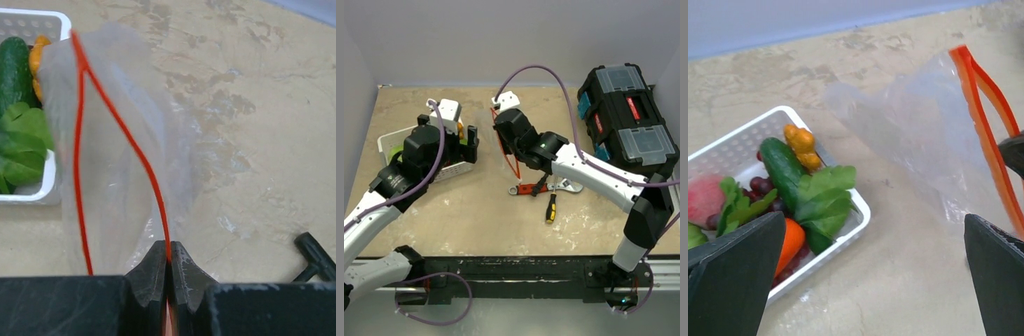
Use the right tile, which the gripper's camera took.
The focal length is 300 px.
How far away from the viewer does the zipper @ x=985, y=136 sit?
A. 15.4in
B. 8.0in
B

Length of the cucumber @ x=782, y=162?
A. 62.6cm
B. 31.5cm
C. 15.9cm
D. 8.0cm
D

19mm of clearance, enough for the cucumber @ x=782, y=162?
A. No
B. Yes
A

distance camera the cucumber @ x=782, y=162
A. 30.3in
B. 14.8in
B

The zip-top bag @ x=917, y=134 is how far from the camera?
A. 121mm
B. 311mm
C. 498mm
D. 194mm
C

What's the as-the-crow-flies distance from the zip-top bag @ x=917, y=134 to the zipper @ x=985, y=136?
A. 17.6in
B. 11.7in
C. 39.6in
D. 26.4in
B

